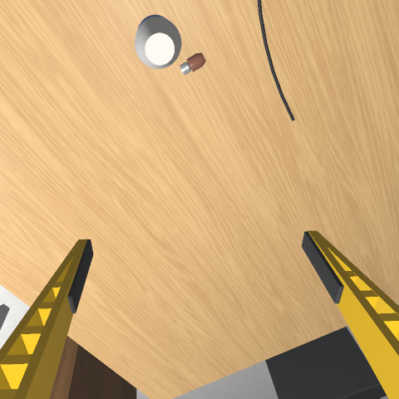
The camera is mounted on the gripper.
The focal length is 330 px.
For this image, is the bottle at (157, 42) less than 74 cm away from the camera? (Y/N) Y
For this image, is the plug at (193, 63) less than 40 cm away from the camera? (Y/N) N
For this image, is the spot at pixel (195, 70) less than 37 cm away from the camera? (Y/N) N
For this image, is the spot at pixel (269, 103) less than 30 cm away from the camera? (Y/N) N
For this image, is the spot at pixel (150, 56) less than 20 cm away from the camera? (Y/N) N
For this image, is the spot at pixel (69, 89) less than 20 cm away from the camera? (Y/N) N
